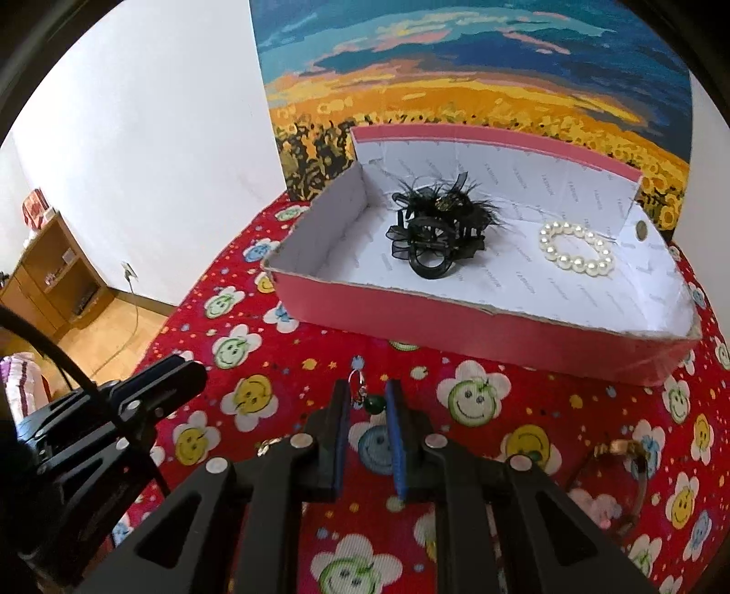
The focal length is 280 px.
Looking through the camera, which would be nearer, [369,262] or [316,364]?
[316,364]

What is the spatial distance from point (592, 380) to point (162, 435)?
0.285 m

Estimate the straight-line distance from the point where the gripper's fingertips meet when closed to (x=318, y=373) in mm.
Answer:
45

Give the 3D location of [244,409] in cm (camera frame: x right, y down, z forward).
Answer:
(-7.5, 5.7, 15.5)

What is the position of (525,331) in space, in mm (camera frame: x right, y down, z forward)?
(73, 6, 113)

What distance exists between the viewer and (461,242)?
7.53 inches

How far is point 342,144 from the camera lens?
0.262m

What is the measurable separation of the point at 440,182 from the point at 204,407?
10.62 inches

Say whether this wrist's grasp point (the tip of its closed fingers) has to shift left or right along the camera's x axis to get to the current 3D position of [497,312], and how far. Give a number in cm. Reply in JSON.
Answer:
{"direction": "right", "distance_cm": 5.5}

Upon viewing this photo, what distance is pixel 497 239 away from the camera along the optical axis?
0.694ft

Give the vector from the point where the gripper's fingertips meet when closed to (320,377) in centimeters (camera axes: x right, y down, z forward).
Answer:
(-2.8, -0.1, 3.2)

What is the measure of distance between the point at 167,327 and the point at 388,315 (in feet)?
0.692

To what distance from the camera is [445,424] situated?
0.131 metres

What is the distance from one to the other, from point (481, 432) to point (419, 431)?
6.3 cm

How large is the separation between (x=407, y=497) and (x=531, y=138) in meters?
0.248

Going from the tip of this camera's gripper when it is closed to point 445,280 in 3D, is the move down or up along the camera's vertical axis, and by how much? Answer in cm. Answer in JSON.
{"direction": "up", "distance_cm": 6.2}

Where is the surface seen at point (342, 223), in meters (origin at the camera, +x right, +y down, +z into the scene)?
(-0.021, -0.085, 0.243)

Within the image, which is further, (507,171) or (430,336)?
(507,171)

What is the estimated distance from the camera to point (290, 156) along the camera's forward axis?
0.953ft

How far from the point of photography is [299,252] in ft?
0.631

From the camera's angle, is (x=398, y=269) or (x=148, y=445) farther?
(x=398, y=269)

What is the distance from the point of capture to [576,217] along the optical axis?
0.648 ft

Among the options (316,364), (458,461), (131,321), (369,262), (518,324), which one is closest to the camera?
(458,461)

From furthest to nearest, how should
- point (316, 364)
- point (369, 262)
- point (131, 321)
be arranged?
1. point (131, 321)
2. point (369, 262)
3. point (316, 364)

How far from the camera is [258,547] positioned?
1.45 inches

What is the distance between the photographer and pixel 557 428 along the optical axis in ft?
0.375

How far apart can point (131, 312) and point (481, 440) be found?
1.752m
